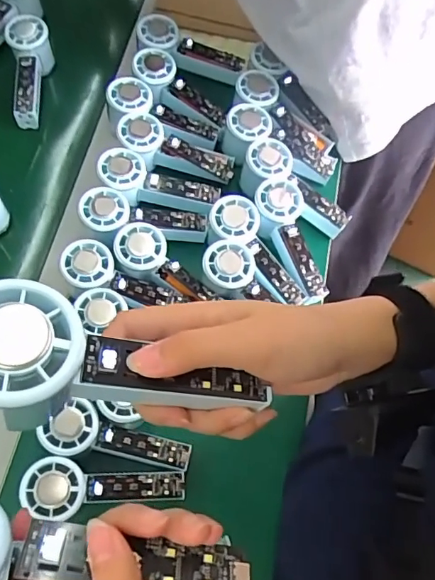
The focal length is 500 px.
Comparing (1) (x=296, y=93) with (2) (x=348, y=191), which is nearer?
(1) (x=296, y=93)

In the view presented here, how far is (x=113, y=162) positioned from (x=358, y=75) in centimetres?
30.5

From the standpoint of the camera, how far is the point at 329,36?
597mm

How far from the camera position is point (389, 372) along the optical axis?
0.28 meters

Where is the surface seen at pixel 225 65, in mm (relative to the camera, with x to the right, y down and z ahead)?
(10, -309, 705)

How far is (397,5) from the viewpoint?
0.56m

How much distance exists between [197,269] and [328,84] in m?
0.28

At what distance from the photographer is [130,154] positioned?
0.60 metres

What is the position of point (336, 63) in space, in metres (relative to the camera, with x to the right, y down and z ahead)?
(0.139, -0.265, 0.604)

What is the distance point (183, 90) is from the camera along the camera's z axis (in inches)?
26.14

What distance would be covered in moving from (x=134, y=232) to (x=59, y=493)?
11.00 inches

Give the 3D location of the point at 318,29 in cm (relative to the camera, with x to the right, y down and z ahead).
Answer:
(11.6, -30.2, 60.0)

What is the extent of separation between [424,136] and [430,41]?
13.8 centimetres

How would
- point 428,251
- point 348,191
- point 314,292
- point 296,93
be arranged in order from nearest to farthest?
point 314,292, point 296,93, point 348,191, point 428,251

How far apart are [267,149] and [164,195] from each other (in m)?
0.14

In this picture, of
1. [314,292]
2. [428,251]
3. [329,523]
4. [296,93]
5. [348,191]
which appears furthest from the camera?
[428,251]

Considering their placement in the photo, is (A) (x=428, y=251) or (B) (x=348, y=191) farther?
(A) (x=428, y=251)

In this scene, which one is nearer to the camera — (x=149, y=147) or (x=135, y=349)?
(x=135, y=349)

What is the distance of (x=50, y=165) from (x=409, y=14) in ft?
1.53

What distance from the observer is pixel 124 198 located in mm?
578

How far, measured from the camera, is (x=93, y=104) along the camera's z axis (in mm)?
675

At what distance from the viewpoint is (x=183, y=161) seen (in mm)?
633

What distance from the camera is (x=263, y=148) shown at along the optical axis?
616 mm
